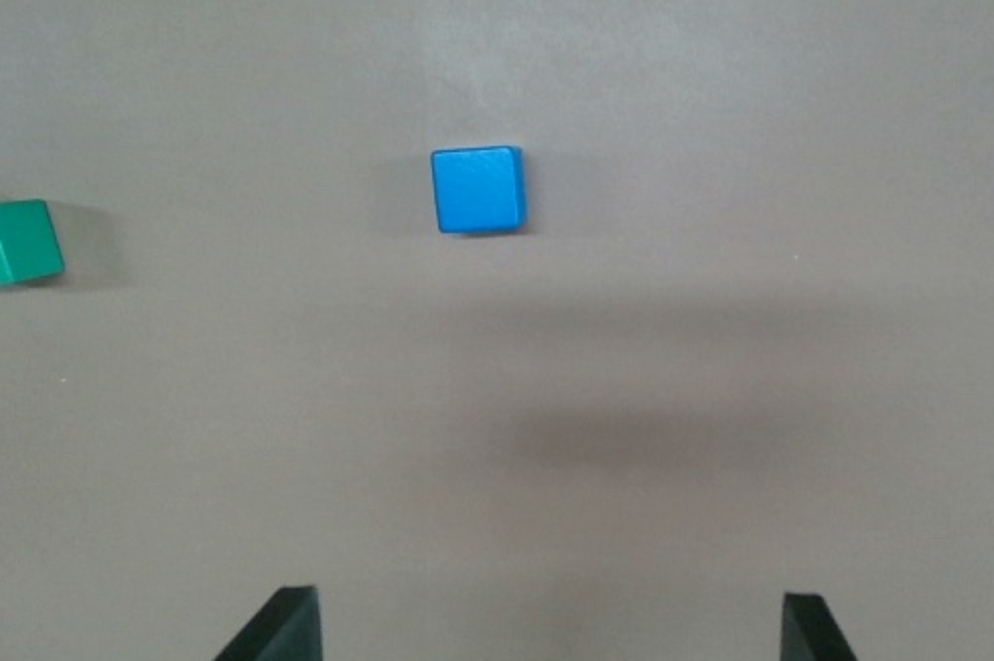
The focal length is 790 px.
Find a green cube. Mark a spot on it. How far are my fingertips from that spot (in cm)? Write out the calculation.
Where the fingertips would meet: pixel (557, 609), depth ≈ 16.4 cm
Green cube: pixel (7, 244), depth ≈ 48.6 cm
Forward = object depth − fingertip depth = 48.6 − 16.4 = 32.2 cm
Right of the fingertips ≈ -36.6 cm
Down from the fingertips ≈ -10.9 cm
Distance = √(forward² + right² + down²) = √(32.2² + (-36.6)² + (-10.9)²) = 50.0 cm
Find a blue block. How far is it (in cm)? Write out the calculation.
Position in the image: (475, 179)
Edges: (436, 193), (523, 187)
Apparent size = √((523 − 436)² + (193 − 187)²) = 87 px
Real size ≈ 5.3 cm
Distance from the camera = focal length × real size ÷ apparent size = 790 × 5.3 ÷ 87 = 48.1 cm
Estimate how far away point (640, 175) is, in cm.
51.8
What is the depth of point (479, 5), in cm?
49.5
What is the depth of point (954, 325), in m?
0.539
